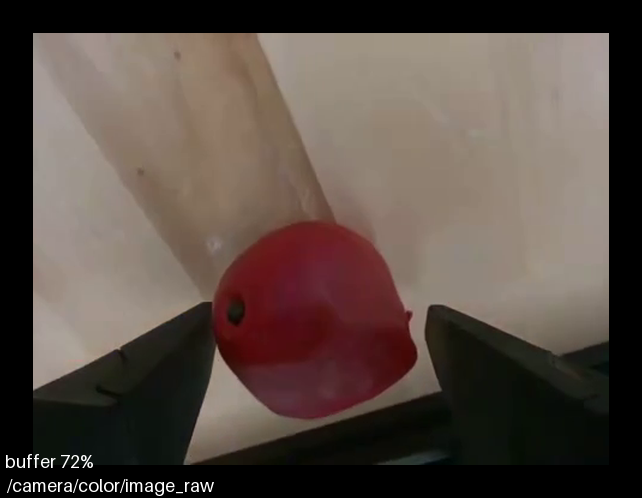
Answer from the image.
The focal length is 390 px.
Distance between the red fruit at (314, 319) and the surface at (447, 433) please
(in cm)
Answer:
7.8 cm.
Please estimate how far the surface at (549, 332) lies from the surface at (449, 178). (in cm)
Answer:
6.5 cm.
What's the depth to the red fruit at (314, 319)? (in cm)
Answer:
8.3 cm.
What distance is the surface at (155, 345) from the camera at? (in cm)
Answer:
7.4 cm.
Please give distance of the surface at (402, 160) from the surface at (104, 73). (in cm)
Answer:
7.0 cm.
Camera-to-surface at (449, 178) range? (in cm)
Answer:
9.8 cm.
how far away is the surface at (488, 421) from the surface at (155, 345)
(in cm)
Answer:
6.9 cm.
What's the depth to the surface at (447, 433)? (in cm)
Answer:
13.0 cm.
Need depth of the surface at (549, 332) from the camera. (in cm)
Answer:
12.6 cm.
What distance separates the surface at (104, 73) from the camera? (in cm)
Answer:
8.1 cm.
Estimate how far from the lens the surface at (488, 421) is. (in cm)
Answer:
8.1 cm.
